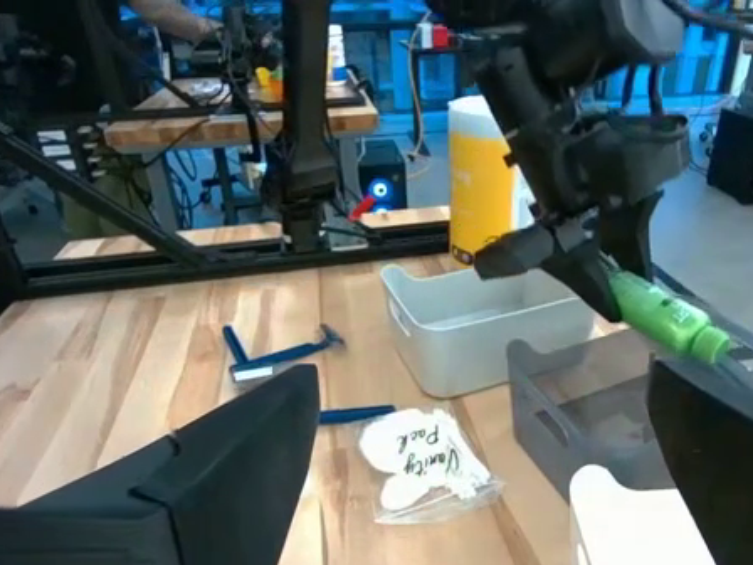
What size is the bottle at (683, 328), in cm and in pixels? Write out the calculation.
True size ≈ 8.6 cm
Endpoints: (614, 292), (725, 351)
Size in the image = √((725 − 614)² + (351 − 292)²) = 126 px
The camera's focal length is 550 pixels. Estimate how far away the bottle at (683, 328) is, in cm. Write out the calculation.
Depth = focal length × true size ÷ size in the image = 550 × 8.6 ÷ 126 = 37.5 cm
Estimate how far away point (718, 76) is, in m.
4.94
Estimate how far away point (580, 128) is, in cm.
36.4
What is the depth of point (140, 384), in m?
0.53
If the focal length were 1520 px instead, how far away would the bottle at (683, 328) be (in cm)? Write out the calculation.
Depth = focal length × true size ÷ size in the image = 1520 × 8.6 ÷ 126 = 103.7 cm
